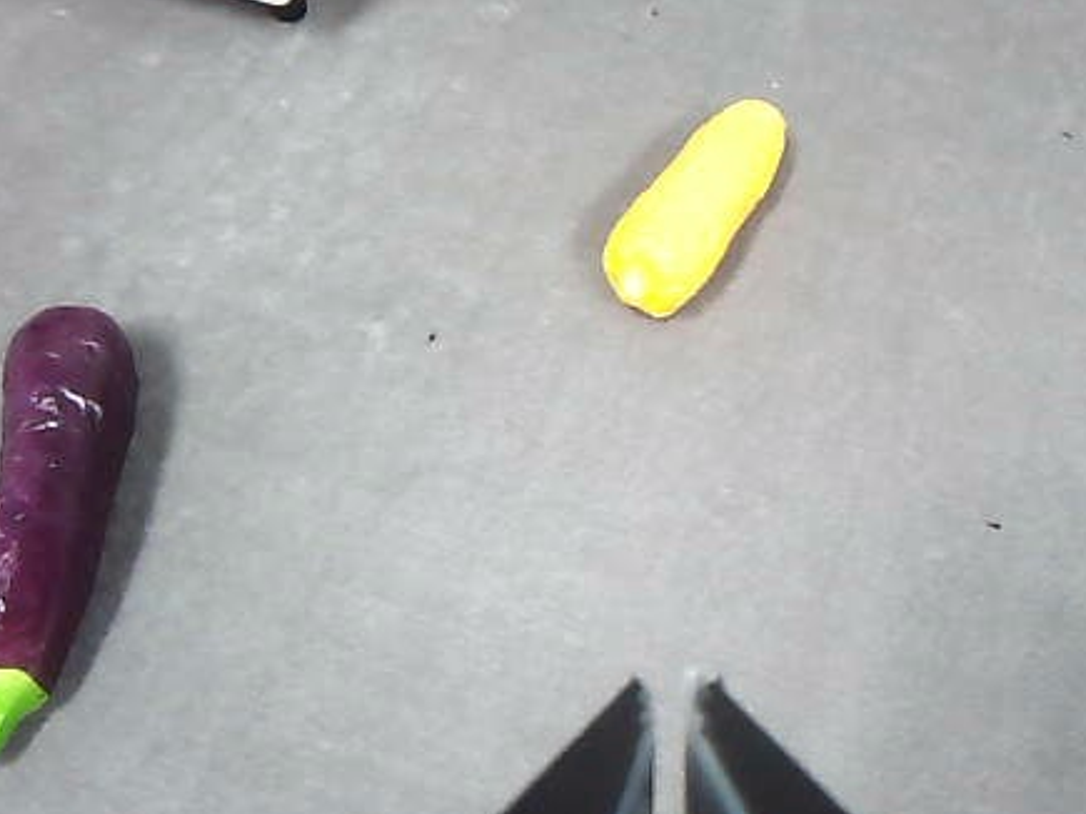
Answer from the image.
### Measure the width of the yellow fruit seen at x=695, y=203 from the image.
4.3 cm

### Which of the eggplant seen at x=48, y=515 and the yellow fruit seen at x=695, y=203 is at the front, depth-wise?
The eggplant

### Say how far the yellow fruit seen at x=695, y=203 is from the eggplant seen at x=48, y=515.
27.1 cm

